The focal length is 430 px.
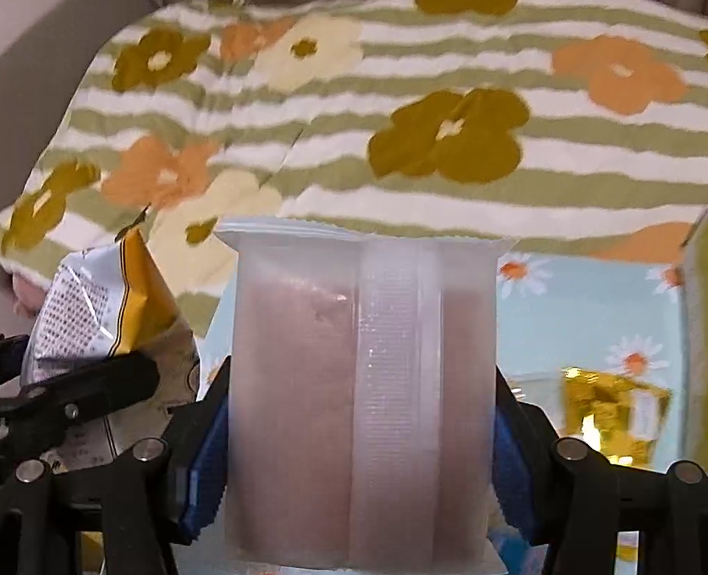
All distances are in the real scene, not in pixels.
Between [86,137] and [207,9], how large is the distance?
0.612 meters

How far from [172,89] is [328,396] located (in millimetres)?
1041

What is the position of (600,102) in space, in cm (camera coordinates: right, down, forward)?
(43.0, -31.6, 59.8)

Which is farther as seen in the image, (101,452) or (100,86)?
(100,86)

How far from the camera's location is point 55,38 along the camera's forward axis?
34.30 inches

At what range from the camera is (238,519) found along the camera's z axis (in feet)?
0.288

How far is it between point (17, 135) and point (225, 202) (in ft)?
2.428

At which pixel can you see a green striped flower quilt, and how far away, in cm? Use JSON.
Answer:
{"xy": [425, 110], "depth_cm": 68.8}

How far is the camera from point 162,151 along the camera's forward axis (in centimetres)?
79.5

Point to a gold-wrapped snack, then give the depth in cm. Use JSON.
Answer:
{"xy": [612, 408], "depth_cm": 22.5}

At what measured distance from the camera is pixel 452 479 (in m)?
0.083

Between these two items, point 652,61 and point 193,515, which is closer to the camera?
point 193,515

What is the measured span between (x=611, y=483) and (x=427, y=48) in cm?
91.2

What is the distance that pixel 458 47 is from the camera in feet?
2.513

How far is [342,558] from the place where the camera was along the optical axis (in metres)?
0.086

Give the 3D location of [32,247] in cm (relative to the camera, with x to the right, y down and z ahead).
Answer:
(-63.9, -6.7, 66.7)

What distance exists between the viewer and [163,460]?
0.239 ft

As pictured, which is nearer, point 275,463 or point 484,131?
point 275,463

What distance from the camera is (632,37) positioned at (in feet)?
2.141
